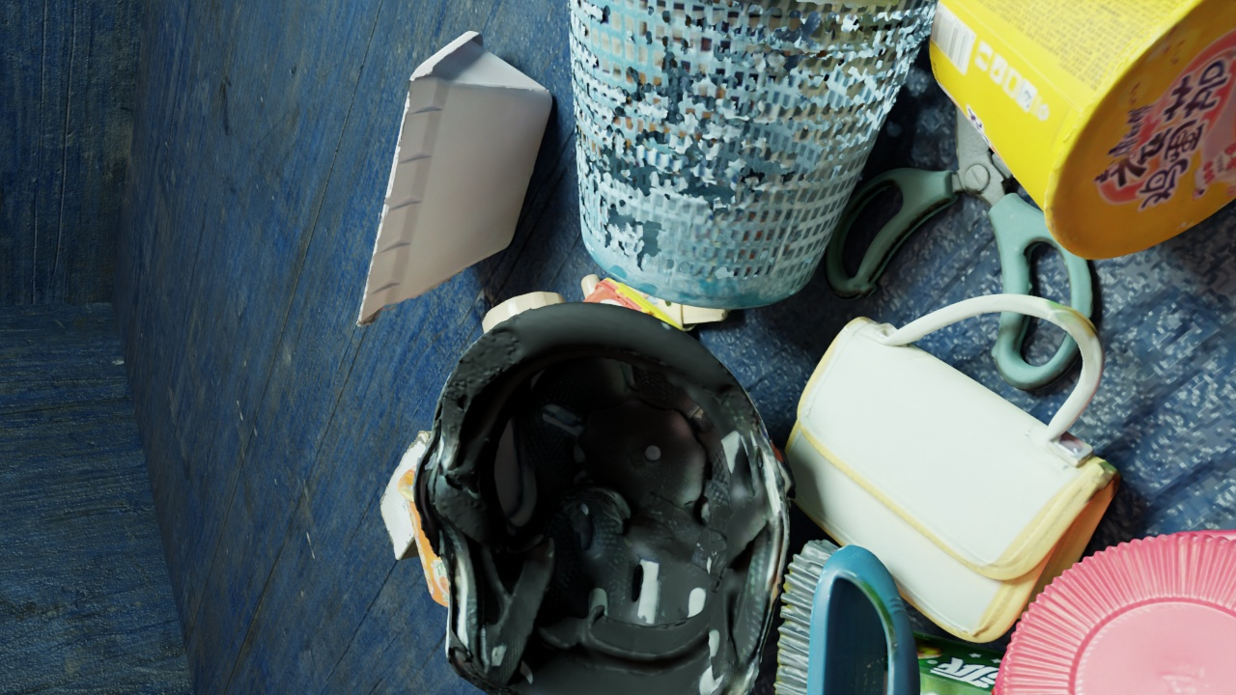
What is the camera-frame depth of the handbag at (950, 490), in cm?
47.2
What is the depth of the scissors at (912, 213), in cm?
49.9
